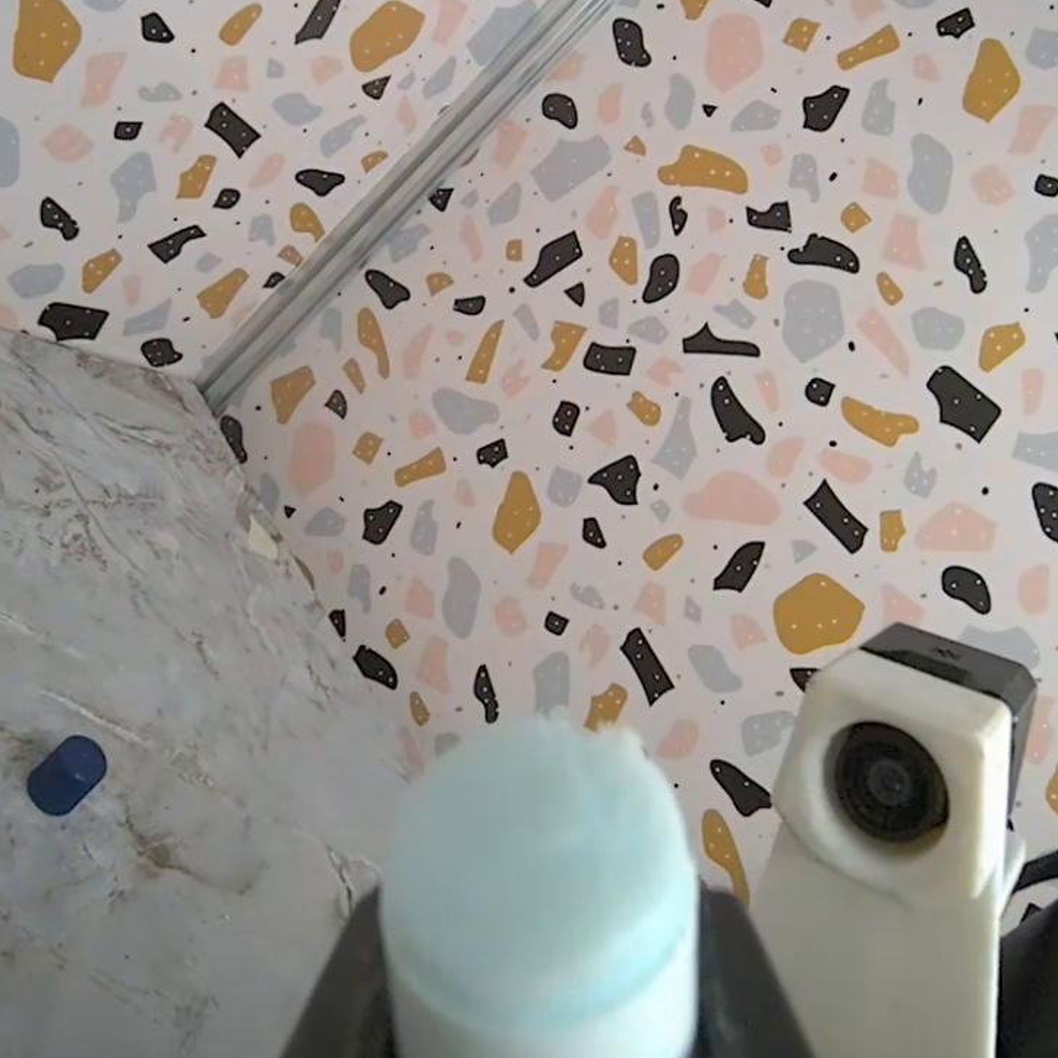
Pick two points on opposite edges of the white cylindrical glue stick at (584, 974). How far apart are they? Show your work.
Physical size ≈ 2.1 cm
Endpoints: (389, 981), (696, 971)
Size in pixels = √((696 - 389)² + (981 - 971)²) = 307 px
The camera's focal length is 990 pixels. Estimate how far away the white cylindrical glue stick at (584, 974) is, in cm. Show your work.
Depth = focal length × physical size / size in pixels = 990 × 2.1 / 307 = 6.8 cm
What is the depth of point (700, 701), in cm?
76.2
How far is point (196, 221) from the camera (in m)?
0.781
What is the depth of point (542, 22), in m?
0.856
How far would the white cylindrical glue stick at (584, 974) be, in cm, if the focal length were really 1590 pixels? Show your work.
Depth = focal length × physical size / size in pixels = 1590 × 2.1 / 307 = 10.9 cm
